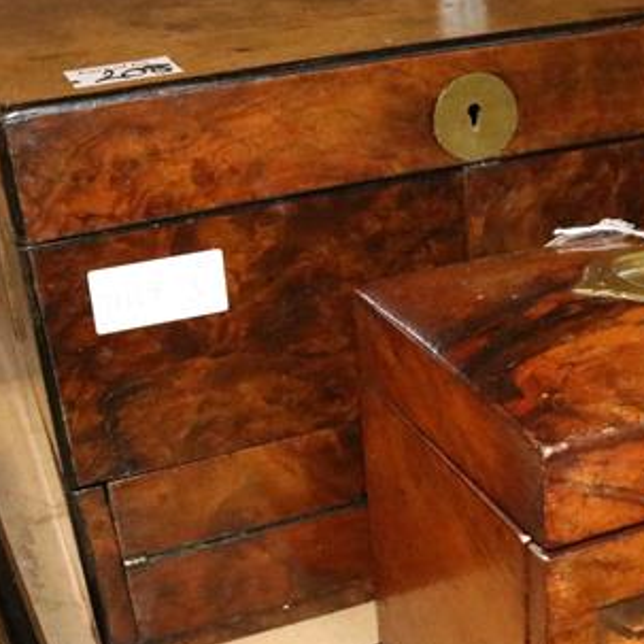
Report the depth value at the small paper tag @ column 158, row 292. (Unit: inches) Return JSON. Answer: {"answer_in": 31.0}
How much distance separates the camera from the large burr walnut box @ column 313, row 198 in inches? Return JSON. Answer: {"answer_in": 31.5}
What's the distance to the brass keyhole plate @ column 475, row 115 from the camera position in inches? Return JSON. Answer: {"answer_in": 32.3}
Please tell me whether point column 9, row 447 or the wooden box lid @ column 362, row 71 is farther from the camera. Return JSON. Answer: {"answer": "point column 9, row 447"}
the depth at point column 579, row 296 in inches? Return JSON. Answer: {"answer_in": 29.3}
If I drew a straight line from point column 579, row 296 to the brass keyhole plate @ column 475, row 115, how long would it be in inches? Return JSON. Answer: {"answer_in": 4.4}
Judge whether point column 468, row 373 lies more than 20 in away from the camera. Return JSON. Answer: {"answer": true}
